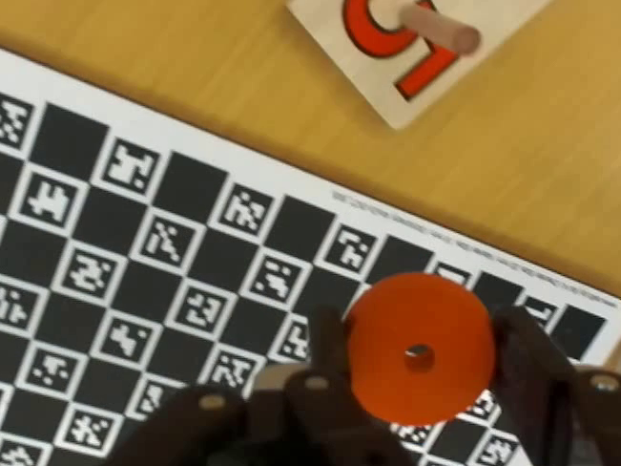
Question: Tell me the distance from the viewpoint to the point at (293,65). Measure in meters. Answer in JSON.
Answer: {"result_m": 0.224}

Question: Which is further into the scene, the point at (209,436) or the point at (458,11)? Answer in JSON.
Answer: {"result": "point at (458,11)"}

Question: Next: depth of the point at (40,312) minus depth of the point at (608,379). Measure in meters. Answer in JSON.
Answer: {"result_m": 0.105}

